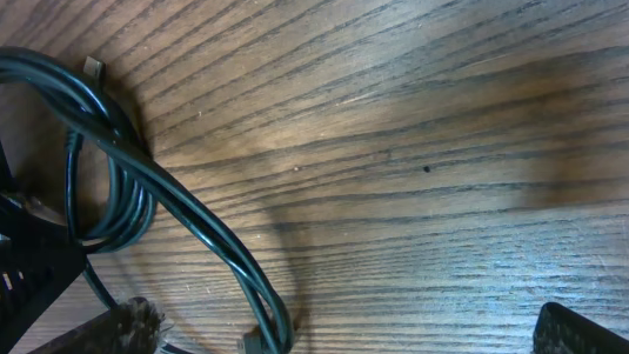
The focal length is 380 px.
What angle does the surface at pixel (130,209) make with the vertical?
roughly 66°

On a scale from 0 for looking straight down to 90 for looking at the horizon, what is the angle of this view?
roughly 32°

